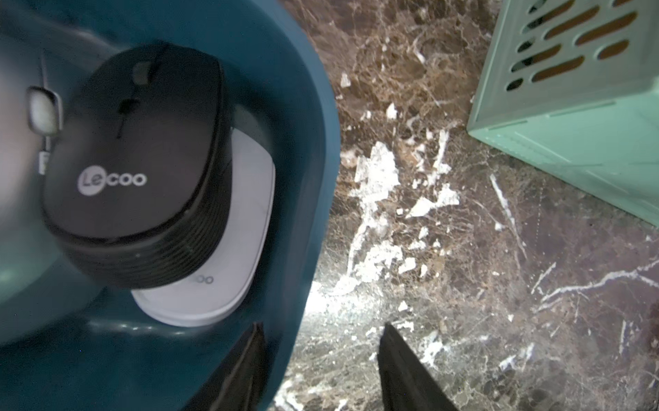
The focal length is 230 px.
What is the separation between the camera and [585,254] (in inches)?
9.32

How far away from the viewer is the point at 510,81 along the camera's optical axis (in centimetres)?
15.8

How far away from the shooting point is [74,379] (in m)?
0.101

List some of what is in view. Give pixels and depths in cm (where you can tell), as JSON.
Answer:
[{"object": "matte black plastic mouse", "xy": [136, 159], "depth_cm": 7.6}, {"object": "flat white plastic mouse", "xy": [230, 250]}]

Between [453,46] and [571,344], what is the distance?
0.298 m

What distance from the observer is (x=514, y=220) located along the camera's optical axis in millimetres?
203

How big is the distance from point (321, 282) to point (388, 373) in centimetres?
7.9

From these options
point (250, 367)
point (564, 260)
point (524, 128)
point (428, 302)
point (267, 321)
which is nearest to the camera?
point (250, 367)

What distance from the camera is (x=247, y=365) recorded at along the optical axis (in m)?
0.066

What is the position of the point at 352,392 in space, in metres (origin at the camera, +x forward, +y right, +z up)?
(0.175, 0.017, -0.131)

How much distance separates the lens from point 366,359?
175 millimetres

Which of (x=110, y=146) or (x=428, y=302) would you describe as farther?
(x=428, y=302)

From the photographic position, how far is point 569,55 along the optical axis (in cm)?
13.0

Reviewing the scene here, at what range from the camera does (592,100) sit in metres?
0.115

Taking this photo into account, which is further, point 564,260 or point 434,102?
point 564,260

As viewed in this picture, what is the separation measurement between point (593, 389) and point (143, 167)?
0.451 meters

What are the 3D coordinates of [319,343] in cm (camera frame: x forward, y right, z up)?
(16.3, -0.7, -9.1)

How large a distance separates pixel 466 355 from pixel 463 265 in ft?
0.253
